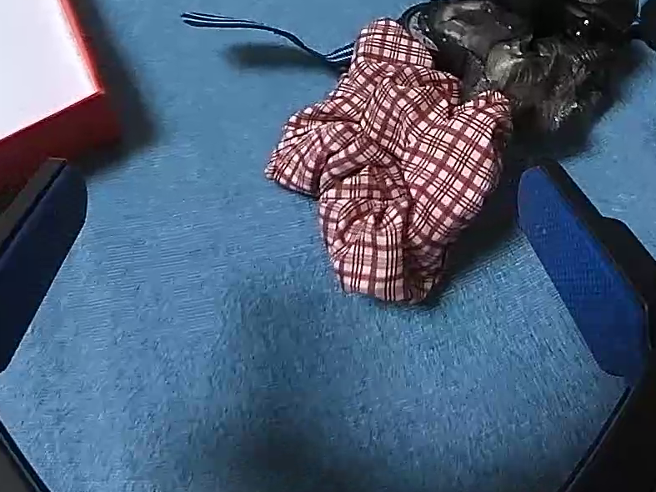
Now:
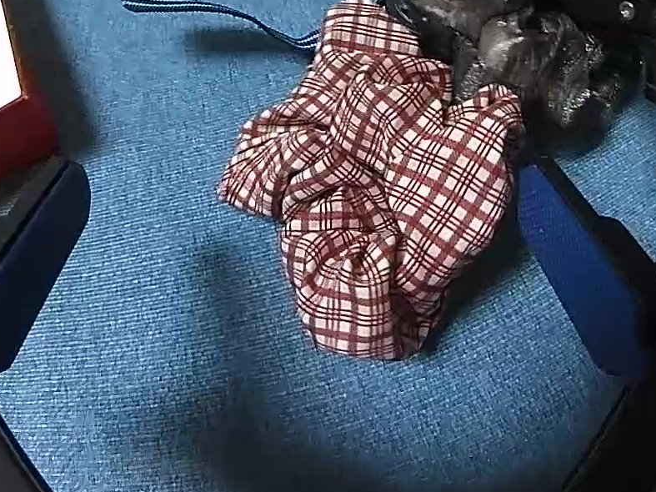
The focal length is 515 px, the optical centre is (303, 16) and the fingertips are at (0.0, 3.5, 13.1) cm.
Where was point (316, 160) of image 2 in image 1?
[349, 144]
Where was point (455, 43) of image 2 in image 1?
[467, 61]
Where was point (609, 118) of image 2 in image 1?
[588, 126]
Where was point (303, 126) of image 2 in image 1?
[338, 120]
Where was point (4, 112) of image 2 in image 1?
[81, 106]
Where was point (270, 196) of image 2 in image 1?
[311, 173]
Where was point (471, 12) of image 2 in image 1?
[481, 36]
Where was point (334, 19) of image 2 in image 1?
[366, 36]
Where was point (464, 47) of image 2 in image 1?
[474, 64]
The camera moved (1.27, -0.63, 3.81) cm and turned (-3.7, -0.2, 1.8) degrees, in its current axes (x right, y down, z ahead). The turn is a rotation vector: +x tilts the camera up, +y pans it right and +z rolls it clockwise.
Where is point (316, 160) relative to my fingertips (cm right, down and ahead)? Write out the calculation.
Same point in image 1: (349, 144)
Lens distortion: small
Corrected for the turn = (349, 144) rotated by (3.7, 0.2, -1.8) degrees = (354, 108)
Disparity in y = 108 - 160 = -52 px
Pixels from centre = 108 - 16 = 92 px
Depth = (focal length * move down - pixels from centre * move ahead) / disparity = (515 * (-0.63) - 92 * 3.81) / (-52) = (-324.45 - 350.52) / (-52) = -674.97 / (-52) = 13.0 cm
Right of the camera = (x - centre x) * depth / focal length = (316 - 303) * 13.0 / 515 = 0.3 cm
Down from the camera = (y - centre y) * depth / focal length = (160 - 16) * 13.0 / 515 = 3.6 cm
From the fingertips = (right, down, depth) - fingertips = (0.3, 3.6, 13.0) - (0.0, 3.5, 13.1) = (0.3, 0.1, -0.1) cm
Would the fingertips close on that exact spot? yes
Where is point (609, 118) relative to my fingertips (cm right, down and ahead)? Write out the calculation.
Same point in image 1: (588, 126)
Lens distortion: large, but it has little effect on this depth
Corrected for the turn = (588, 126) rotated by (3.7, 0.2, -1.8) degrees = (590, 83)
Disparity in y = 83 - 118 = -35 px
Pixels from centre = 83 - 16 = 67 px
Depth = (focal length * move down - pixels from centre * move ahead) / disparity = (515 * (-0.63) - 67 * 3.81) / (-35) = (-324.45 - 255.27) / (-35) = -579.72 / (-35) = 16.6 cm
Right of the camera: about 11.6 cm
Down from the camera: about 3.8 cm
From the fingertips = (right, down, depth) - fingertips = (11.6, 3.8, 16.6) - (0.0, 3.5, 13.1) = (11.6, 0.3, 3.5) cm
Would the fingertips close on that exact spot? no
